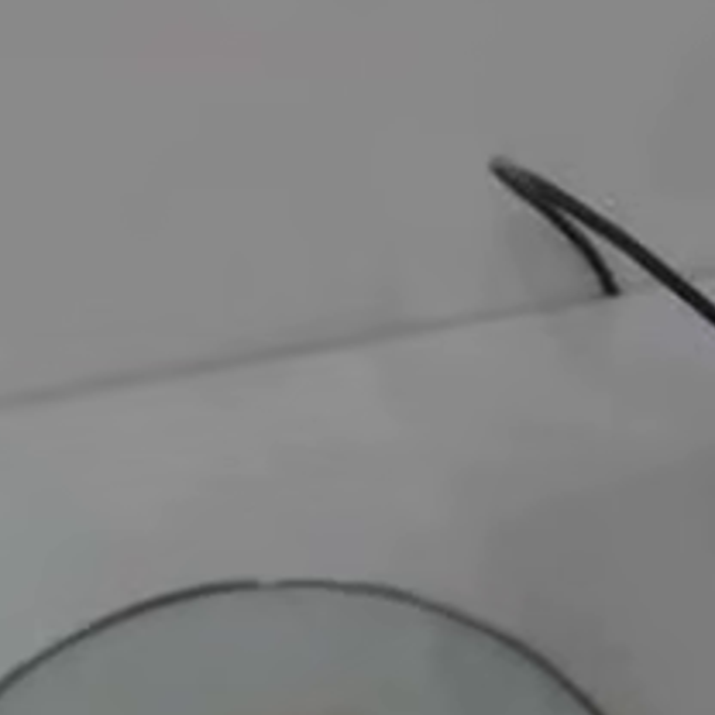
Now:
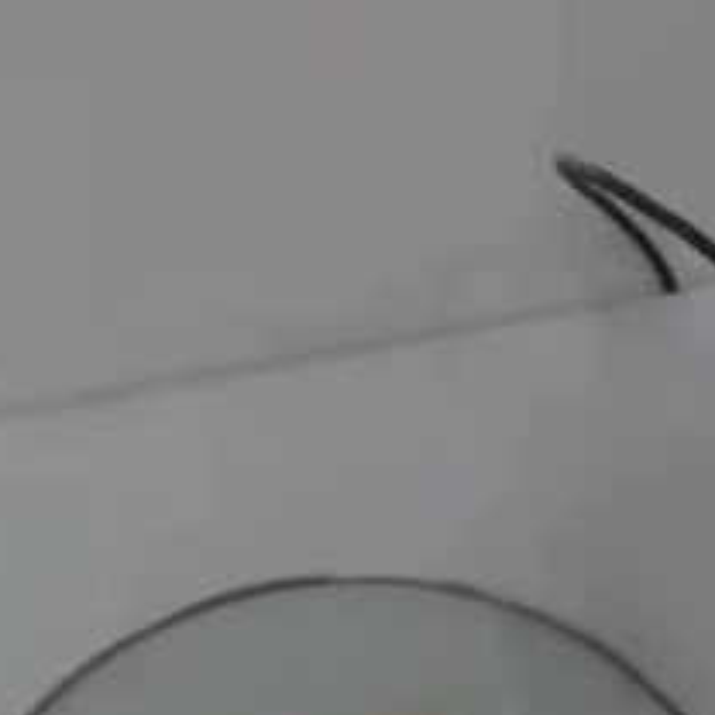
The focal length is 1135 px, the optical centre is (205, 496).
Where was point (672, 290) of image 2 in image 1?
[612, 293]
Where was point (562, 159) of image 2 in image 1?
[500, 165]
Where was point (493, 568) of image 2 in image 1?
[423, 572]
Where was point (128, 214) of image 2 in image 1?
[64, 215]
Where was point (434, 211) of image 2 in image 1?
[371, 214]
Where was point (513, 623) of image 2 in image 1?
[441, 628]
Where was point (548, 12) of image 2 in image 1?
[482, 16]
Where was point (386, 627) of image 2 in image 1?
[315, 631]
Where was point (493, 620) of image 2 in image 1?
[421, 624]
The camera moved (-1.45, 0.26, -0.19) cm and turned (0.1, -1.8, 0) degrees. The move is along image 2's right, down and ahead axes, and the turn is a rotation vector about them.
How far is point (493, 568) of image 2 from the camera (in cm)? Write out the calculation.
Same point in image 1: (423, 572)
Lens distortion: small
Corrected for the turn = (423, 572) rotated by (-0.1, 1.8, 0) degrees = (460, 574)
Shift in x = 460 − 493 = -33 px
Pixels from centre = 460 − 205 = 255 px
Depth = (focal length × move right − pixels from centre × move ahead) ÷ shift = (1135 × (-1.45) − 255 × (-0.19)) ÷ (-33) = (-1645.75 − (-48.45)) ÷ (-33) = -1597.3 ÷ (-33) = 48.4 cm
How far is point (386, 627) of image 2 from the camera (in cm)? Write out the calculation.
Same point in image 1: (315, 631)
Lens distortion: small
Corrected for the turn = (315, 631) rotated by (-0.1, 1.8, 0) degrees = (351, 633)
Shift in x = 351 − 386 = -35 px
Pixels from centre = 351 − 205 = 146 px
Depth = (focal length × move right − pixels from centre × move ahead) ÷ shift = (1135 × (-1.45) − 146 × (-0.19)) ÷ (-35) = (-1645.75 − (-27.74)) ÷ (-35) = -1618.01 ÷ (-35) = 46.2 cm
